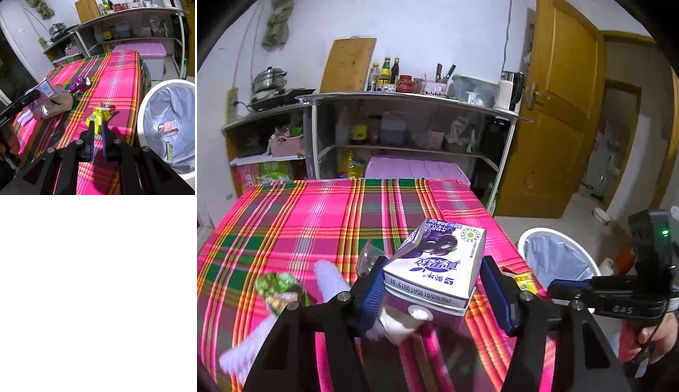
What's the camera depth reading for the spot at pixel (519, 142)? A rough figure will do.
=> 40 inches
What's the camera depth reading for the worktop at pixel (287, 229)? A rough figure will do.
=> 9 inches
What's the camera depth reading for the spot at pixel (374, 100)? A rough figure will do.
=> 37 inches
